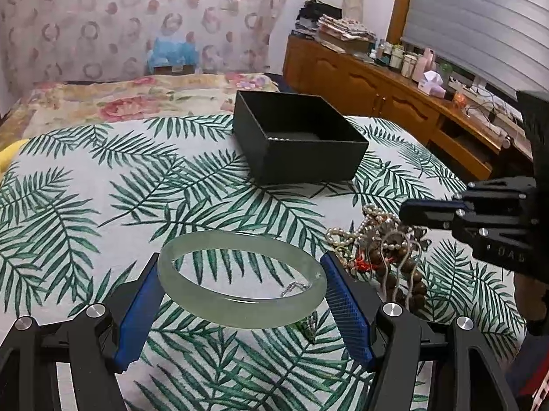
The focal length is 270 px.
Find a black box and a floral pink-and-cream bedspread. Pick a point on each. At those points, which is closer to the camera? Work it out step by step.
Black box: at (319, 155), depth ≈ 27.4 cm
Floral pink-and-cream bedspread: at (53, 105), depth ≈ 94.7 cm
Compare the depths: 27.4 < 94.7
Closer: black box
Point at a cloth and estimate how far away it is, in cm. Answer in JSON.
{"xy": [90, 198], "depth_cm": 23.3}
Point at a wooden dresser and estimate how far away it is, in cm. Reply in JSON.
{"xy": [360, 90], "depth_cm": 148.6}
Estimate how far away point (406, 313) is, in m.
0.068
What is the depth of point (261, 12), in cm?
183.0
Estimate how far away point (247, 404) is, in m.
0.126
